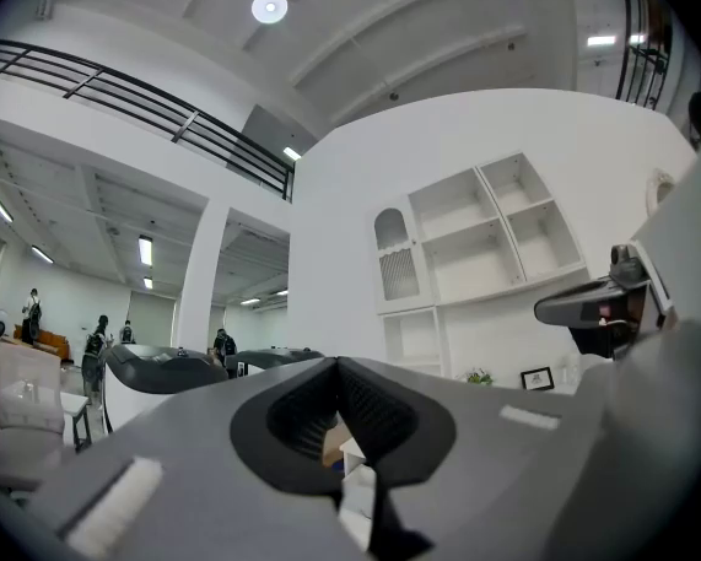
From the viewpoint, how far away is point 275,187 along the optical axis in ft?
7.310

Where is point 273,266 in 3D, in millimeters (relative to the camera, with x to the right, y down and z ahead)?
(-1550, -263, 3520)

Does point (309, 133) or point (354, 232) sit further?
point (309, 133)

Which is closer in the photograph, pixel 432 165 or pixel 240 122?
pixel 432 165

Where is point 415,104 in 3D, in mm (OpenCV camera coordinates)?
(686, -1741, 1366)

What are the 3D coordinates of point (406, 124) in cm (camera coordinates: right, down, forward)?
(55.3, -144.6, 137.7)

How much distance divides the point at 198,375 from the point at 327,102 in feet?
16.971

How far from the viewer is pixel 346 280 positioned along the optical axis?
1421 millimetres

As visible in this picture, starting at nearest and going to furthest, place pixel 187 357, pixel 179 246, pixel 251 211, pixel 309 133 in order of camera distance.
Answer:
pixel 187 357 → pixel 251 211 → pixel 179 246 → pixel 309 133

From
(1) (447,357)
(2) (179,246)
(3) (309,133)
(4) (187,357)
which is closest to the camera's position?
(4) (187,357)

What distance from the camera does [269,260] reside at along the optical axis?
3229 mm

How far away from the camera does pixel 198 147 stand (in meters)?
1.391

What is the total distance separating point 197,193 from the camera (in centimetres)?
121.6

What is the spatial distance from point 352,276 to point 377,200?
2.107 ft

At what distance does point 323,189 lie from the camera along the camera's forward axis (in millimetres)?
1892

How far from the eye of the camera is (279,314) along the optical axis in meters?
5.403

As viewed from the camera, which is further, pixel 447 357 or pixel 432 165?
pixel 432 165

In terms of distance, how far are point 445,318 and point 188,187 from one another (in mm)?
2175

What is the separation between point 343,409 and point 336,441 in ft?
2.965

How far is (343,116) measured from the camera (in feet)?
11.371

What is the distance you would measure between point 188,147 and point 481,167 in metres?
2.638

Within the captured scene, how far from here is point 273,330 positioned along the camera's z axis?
211.21 inches

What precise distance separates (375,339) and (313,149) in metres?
2.691
